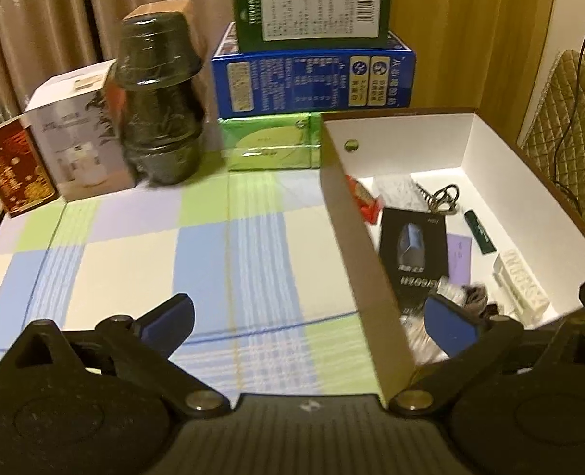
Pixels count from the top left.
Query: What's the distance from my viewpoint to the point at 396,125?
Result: Approximately 46.3 cm.
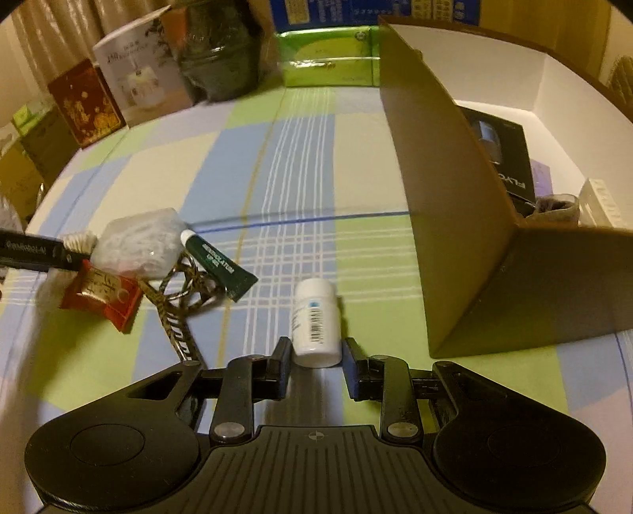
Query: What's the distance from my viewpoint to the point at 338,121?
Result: Approximately 30.9 cm.
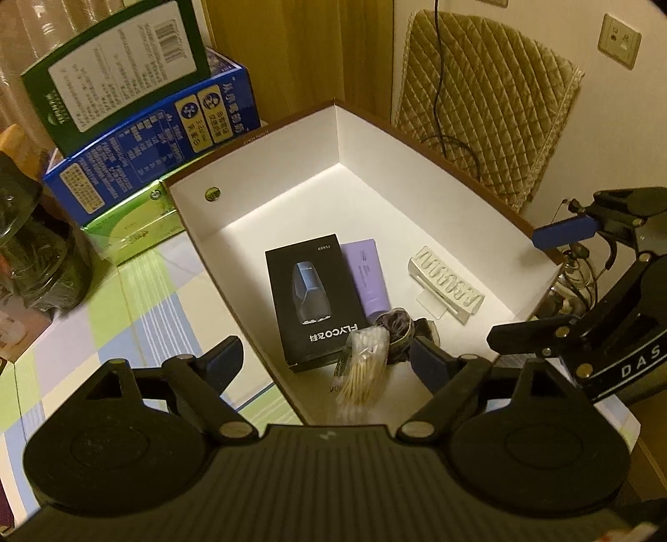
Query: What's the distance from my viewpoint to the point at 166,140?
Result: Approximately 31.1 cm.
